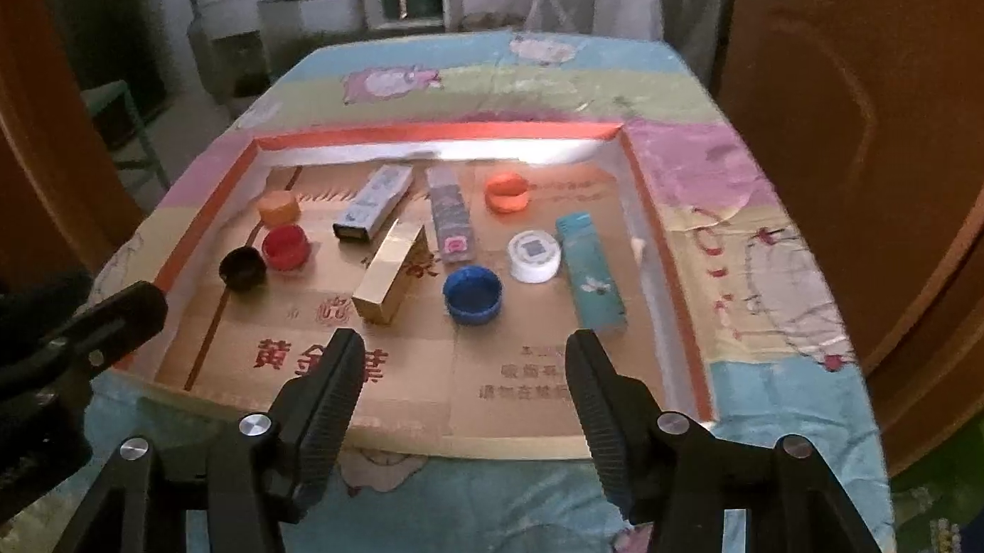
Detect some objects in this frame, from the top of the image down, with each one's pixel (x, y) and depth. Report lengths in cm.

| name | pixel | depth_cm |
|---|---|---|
| orange bottle cap | [275, 208] | 28.6 |
| white small box | [367, 212] | 27.0 |
| gray small box | [454, 232] | 24.1 |
| red bottle cap | [285, 247] | 25.2 |
| white bottle cap | [535, 256] | 23.7 |
| black bottle cap | [243, 269] | 24.5 |
| blue bottle cap | [473, 294] | 22.5 |
| gold small box | [377, 298] | 21.5 |
| teal small box | [600, 306] | 21.2 |

